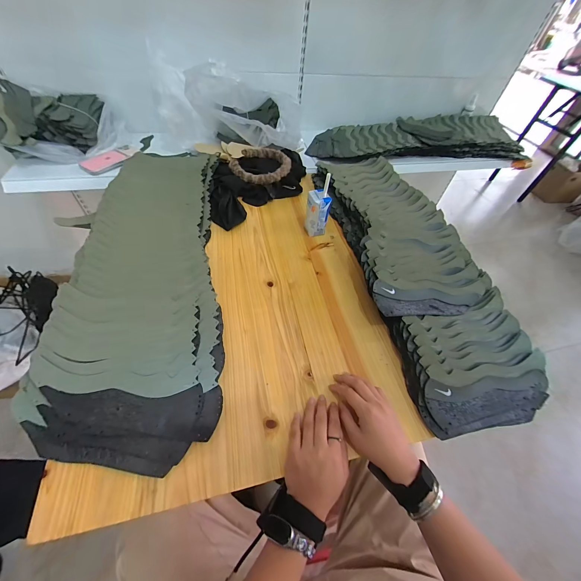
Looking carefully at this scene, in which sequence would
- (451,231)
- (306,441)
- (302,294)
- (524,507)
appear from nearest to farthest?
(306,441) < (302,294) < (451,231) < (524,507)

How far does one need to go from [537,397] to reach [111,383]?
730mm

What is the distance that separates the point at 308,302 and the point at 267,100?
857 millimetres

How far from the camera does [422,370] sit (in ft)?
1.455

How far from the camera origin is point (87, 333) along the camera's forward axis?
43.3 centimetres

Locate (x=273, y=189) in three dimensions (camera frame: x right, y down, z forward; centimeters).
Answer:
(-4.9, -29.7, 77.1)

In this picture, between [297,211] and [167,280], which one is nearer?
[167,280]

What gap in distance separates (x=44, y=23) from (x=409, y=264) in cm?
129.9

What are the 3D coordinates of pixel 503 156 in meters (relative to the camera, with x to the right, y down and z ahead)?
(1.163, -0.730, 1.428)

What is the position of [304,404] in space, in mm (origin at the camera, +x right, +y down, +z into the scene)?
(23, 186, 427)

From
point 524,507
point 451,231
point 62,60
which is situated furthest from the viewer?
point 524,507

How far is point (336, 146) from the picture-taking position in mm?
984

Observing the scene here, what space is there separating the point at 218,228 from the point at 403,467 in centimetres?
60.3

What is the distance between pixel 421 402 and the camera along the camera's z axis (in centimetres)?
43.5

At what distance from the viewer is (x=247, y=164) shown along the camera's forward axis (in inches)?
33.42

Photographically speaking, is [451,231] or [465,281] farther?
[451,231]

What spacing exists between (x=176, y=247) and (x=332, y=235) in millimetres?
388

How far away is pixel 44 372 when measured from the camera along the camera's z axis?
1.291ft

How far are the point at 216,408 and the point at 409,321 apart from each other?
0.368 meters

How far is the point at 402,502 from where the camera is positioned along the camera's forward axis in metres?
0.363

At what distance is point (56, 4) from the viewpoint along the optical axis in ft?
2.614

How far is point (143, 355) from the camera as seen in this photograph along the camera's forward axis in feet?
1.368
